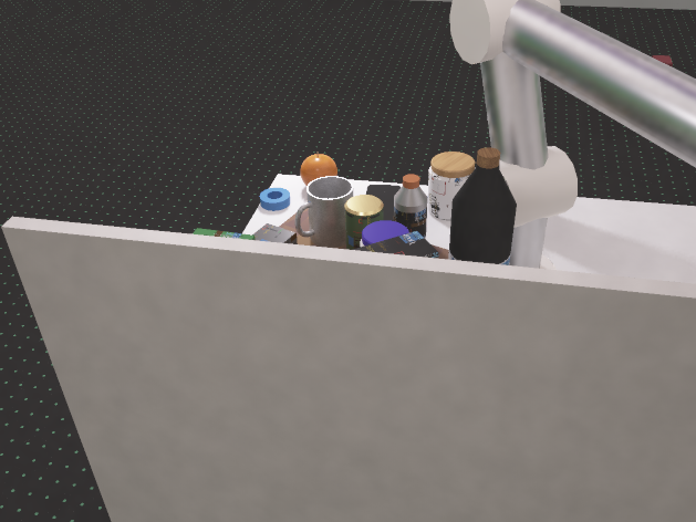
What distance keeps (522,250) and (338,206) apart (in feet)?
1.105

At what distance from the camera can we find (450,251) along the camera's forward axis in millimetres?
1071

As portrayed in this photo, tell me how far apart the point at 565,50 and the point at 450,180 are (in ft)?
1.469

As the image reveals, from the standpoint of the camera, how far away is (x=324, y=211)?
1.319 metres

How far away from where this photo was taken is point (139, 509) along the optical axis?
3.243ft

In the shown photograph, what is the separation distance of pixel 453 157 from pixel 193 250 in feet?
2.675

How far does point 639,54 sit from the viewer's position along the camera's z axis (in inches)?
35.49

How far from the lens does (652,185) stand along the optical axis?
268.5cm

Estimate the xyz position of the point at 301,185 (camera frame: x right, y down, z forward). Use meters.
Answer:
(-0.099, -0.161, 1.563)

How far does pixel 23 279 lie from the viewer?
772 millimetres

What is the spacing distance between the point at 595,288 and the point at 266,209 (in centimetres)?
94.8

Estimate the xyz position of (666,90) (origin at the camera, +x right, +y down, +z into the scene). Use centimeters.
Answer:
(35.9, -19.3, 84.9)

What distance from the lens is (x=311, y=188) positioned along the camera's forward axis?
1359 millimetres

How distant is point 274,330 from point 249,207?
1959 millimetres

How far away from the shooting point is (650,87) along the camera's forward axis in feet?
2.831

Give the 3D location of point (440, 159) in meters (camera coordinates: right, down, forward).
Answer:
(0.176, -0.192, 1.405)

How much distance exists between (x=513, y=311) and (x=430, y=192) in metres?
0.782

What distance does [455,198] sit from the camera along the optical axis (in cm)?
103.3
